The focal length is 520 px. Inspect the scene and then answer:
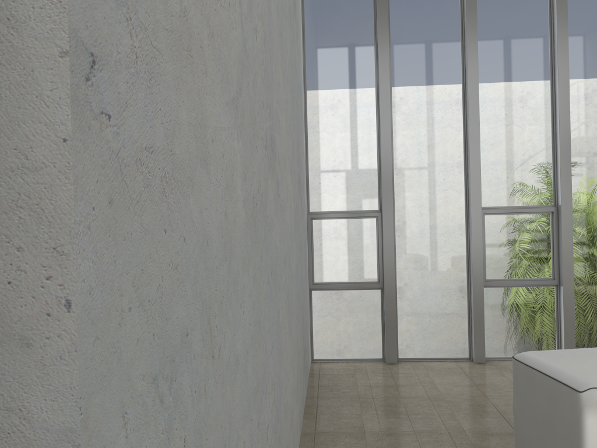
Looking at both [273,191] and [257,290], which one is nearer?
[257,290]

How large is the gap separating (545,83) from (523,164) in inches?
34.7

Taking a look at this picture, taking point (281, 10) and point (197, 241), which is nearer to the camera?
point (197, 241)

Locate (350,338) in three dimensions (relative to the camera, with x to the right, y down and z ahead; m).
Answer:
(0.56, 1.24, 5.60)

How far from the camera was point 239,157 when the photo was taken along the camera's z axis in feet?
4.91

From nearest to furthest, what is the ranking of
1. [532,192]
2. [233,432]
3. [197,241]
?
[197,241]
[233,432]
[532,192]

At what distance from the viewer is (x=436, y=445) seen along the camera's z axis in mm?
3485

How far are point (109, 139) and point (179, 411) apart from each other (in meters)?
0.48

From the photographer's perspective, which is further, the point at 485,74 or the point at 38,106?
the point at 485,74

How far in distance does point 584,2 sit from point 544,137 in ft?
4.81

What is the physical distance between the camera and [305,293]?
4913mm

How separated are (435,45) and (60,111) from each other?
5.56m

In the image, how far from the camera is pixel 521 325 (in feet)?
18.0

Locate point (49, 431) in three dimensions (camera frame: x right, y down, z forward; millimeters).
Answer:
(-255, 213, 530)

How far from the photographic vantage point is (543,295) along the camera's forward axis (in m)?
5.46

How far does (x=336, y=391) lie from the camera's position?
4639 millimetres

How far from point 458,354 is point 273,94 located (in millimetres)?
4082

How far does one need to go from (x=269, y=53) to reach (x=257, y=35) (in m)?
0.36

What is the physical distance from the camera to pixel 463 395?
14.5ft

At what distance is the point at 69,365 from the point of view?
1.73 feet

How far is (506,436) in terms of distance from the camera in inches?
142

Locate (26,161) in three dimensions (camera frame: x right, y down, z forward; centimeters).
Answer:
(-28, -6, 53)

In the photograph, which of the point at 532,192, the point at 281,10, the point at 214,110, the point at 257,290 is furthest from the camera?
the point at 532,192
